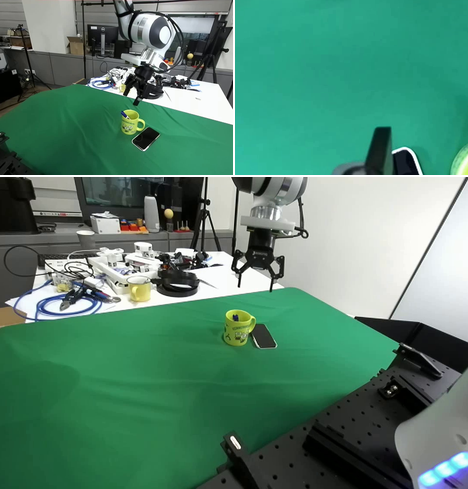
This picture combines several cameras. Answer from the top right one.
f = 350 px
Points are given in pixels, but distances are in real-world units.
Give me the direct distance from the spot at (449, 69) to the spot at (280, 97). 0.181 m.
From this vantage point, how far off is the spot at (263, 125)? 0.396 m.
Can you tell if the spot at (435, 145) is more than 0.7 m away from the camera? No.
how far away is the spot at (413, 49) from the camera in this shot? 0.371 m.
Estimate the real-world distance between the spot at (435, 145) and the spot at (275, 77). 0.183 m.
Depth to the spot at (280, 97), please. 0.396 m.
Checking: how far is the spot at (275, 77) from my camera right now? 0.400 m.
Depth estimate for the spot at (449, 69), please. 0.360 m.
